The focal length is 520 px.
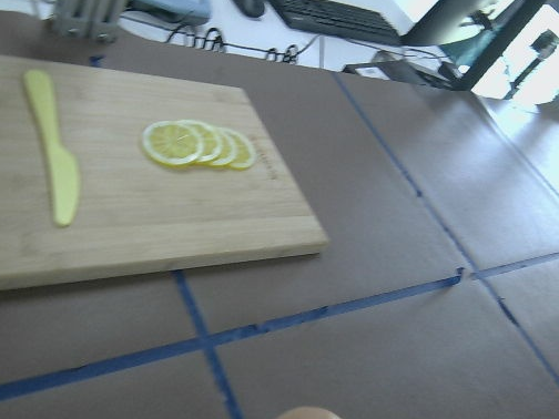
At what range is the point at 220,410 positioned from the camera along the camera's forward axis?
0.357 m

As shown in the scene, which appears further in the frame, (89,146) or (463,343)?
(463,343)

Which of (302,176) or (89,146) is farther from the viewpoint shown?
(302,176)

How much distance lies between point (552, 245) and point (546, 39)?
0.717 meters

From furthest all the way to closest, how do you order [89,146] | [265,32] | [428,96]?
[265,32]
[428,96]
[89,146]

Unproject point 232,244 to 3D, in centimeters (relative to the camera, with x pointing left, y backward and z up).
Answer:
(4.1, -44.4, -3.0)

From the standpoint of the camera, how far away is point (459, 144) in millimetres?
912

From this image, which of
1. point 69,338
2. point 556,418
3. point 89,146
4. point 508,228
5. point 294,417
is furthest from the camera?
point 508,228

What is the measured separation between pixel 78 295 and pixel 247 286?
0.145m

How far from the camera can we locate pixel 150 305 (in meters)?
0.386

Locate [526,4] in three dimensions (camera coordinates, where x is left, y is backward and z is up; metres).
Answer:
(-0.513, -1.100, 0.426)

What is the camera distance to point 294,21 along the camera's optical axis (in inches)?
45.75

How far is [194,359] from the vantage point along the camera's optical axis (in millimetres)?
374

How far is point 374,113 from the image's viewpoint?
0.832m

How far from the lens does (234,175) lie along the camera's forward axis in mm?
507

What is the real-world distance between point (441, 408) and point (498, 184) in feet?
1.697

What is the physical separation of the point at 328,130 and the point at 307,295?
1.009 ft

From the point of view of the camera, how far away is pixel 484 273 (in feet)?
2.166

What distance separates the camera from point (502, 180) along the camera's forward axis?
89.6 centimetres

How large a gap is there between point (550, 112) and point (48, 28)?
1228 mm

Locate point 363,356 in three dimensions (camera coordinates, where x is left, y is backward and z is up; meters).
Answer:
(-0.075, -0.461, -0.132)

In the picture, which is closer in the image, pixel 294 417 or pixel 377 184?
pixel 294 417

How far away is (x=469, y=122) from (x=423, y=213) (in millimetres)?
410
